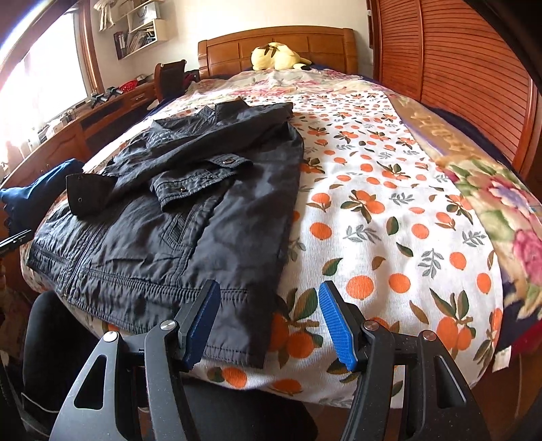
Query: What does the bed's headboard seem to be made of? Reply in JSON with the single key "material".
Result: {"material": "wood"}
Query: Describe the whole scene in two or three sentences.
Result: This is a bedroom with a bed covered by a sheet printed with orange fruit and leaves. A dark garment is spread out on the bed, and a yellow plush toy sits at the far end. Black gripper fingers reach in from the bottom of the view, and there is wooden furniture around the room.
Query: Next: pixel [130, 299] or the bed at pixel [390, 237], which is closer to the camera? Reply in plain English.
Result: Pixel [130, 299] is the nearer one.
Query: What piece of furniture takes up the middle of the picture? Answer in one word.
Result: Bed
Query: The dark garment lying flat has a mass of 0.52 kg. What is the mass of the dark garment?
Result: 0.52 kg
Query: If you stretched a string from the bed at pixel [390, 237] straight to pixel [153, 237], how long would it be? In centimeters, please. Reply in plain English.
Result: They're about 23.3 centimeters apart.
